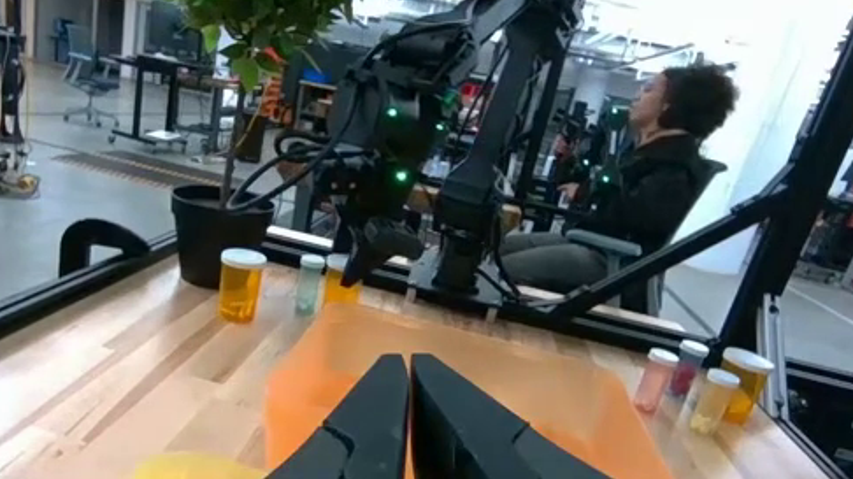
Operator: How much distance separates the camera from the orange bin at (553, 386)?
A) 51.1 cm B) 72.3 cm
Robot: A) 51.1 cm
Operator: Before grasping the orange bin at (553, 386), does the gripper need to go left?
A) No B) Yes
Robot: A) No
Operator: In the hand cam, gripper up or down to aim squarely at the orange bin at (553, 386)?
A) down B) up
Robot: A) down
